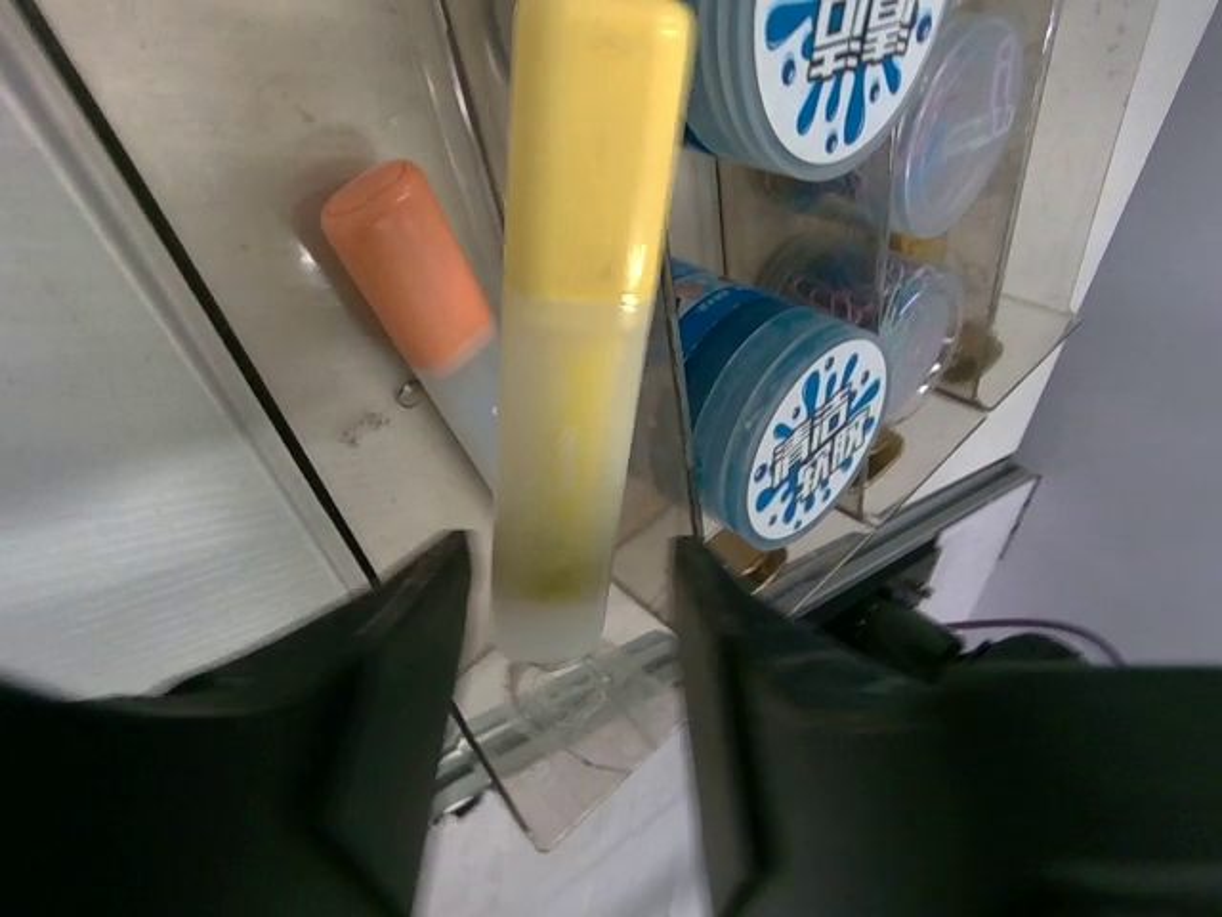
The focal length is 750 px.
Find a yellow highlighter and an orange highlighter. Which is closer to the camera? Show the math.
Yellow highlighter: pixel (600, 65), depth ≈ 9.6 cm
Orange highlighter: pixel (388, 230), depth ≈ 14.9 cm
Depths: 9.6 < 14.9
Closer to the camera: yellow highlighter
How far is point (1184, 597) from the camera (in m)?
0.62
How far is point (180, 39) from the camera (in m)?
0.13
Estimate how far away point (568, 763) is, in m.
0.23
